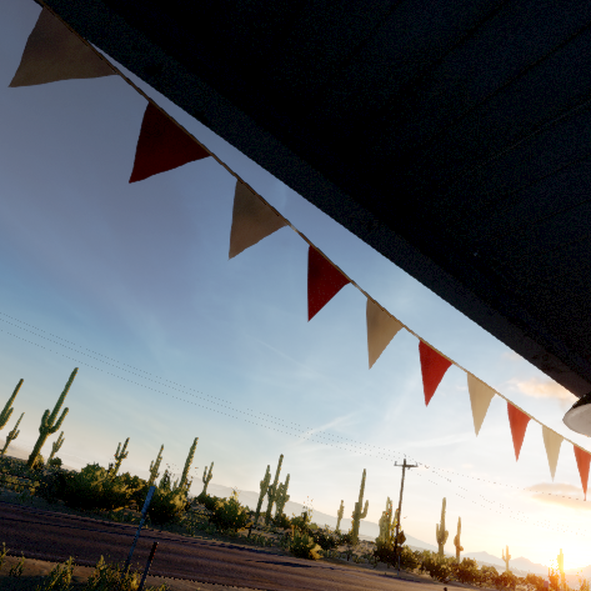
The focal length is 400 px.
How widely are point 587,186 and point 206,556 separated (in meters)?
14.2

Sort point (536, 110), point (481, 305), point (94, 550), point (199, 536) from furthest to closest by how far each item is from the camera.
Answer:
point (199, 536)
point (94, 550)
point (481, 305)
point (536, 110)

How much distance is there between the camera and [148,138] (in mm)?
1821

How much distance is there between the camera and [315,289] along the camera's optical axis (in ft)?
7.10

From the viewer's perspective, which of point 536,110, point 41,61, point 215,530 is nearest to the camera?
point 41,61

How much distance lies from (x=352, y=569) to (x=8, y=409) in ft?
172

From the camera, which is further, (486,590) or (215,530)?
(486,590)

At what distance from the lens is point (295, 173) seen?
2.51 meters

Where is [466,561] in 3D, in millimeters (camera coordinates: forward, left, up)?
(59063, -26522, -41590)

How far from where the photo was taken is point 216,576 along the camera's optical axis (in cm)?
952

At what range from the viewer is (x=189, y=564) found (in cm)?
1023

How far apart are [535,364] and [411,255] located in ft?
6.50

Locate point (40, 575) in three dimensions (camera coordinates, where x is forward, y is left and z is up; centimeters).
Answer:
(636, 441, -485)

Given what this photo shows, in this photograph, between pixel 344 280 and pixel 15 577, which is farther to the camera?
pixel 15 577

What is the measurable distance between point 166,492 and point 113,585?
13845 mm

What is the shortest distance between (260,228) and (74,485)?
19492 millimetres

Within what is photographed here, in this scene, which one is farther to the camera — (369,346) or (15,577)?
(15,577)

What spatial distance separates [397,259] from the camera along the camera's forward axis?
117 inches

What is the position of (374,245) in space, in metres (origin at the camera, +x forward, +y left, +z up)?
(2.91, -0.55, 0.34)

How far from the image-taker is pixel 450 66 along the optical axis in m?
2.13

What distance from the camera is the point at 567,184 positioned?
2522mm

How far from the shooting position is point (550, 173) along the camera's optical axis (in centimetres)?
249

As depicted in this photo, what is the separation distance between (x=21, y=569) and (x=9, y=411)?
56.9 m
